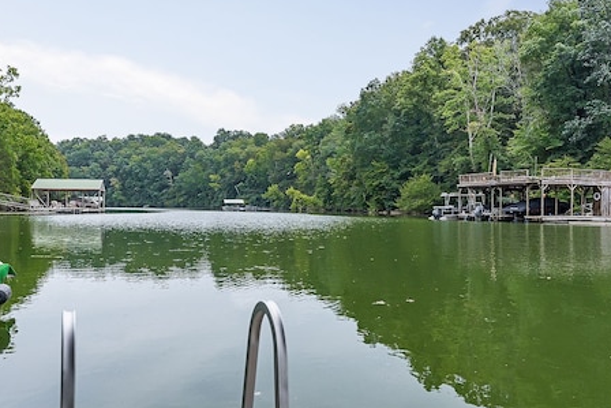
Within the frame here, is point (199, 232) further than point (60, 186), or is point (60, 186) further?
point (60, 186)

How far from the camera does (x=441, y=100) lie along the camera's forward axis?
44724 millimetres

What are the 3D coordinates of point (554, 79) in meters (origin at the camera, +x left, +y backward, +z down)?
(-14.74, -35.09, -7.33)

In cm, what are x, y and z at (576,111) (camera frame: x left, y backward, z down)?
(-1592, -3479, -544)

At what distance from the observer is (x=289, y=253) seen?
1465 cm

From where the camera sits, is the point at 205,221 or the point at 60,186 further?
the point at 60,186

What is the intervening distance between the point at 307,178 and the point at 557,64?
36.5 metres

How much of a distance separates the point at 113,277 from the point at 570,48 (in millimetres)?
31167

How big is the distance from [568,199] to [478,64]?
13160 mm

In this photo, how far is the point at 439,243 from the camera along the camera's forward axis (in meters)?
17.5

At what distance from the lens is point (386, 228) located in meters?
26.2

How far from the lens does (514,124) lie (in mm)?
42824

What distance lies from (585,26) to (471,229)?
1659cm

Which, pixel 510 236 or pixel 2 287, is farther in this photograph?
pixel 510 236

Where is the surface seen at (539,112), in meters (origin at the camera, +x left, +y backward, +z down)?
(-14.43, -36.47, -5.62)

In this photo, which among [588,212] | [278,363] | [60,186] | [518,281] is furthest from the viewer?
[60,186]

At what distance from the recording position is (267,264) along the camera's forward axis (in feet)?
40.6

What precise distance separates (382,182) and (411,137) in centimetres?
438

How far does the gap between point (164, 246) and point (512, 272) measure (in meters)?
9.89

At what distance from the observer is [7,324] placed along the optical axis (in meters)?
6.60

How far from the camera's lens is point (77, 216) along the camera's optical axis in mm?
39414

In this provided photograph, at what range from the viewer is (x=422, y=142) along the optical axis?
48.4m

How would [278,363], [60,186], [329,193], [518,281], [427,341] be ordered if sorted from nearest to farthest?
[278,363]
[427,341]
[518,281]
[60,186]
[329,193]
